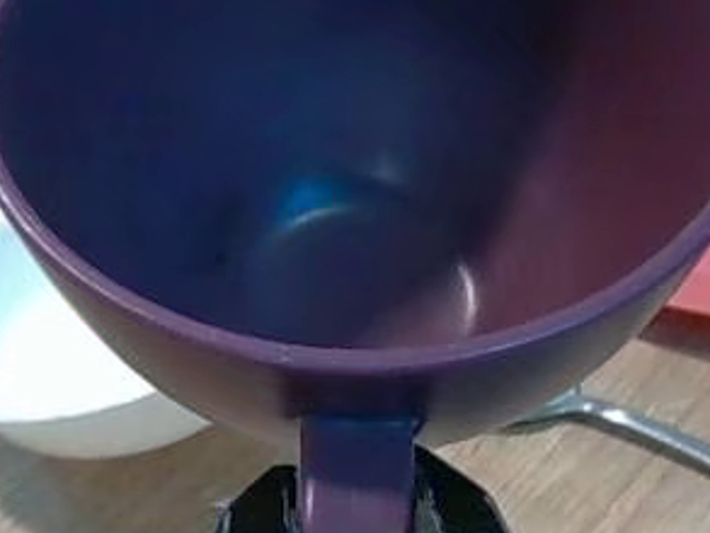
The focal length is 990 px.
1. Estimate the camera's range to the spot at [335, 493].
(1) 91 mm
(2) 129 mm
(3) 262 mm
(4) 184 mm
1
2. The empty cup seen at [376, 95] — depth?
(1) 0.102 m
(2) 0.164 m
2
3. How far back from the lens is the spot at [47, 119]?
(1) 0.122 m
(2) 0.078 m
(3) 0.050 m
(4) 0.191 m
1
